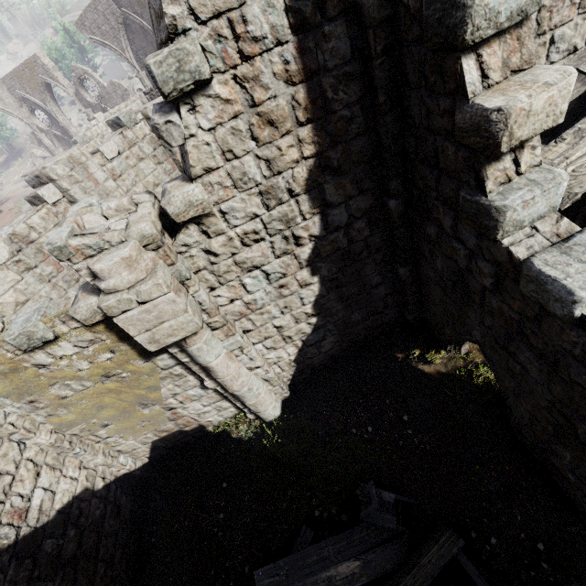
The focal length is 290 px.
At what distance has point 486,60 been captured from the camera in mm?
2936

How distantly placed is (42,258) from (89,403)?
4.09 metres

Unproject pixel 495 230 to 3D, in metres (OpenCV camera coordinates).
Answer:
(2.35, -0.73, 3.39)

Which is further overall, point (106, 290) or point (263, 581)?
point (263, 581)

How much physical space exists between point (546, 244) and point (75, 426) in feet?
31.1

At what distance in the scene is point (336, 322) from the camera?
7121 millimetres

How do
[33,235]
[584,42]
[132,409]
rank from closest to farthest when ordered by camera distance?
[584,42] → [132,409] → [33,235]

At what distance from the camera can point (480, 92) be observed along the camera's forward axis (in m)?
3.02

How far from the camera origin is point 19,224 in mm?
7277

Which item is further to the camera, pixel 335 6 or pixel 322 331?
pixel 322 331

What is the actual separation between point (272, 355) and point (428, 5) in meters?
6.42

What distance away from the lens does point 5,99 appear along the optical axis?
30.0m

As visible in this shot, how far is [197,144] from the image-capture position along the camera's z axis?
4.00 meters

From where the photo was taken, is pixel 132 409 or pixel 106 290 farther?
pixel 132 409

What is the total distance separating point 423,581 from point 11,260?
1070 centimetres

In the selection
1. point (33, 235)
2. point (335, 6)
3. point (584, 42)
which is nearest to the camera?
point (335, 6)

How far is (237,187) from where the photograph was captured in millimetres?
4504

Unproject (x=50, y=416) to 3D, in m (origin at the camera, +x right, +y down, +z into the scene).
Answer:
(-5.36, 2.73, 6.49)

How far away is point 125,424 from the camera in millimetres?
7355

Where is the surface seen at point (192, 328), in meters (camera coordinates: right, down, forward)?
(-1.68, 0.59, 4.90)

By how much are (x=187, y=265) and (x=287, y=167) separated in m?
2.30

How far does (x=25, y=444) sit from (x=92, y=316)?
12.9 ft

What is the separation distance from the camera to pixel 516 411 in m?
4.95
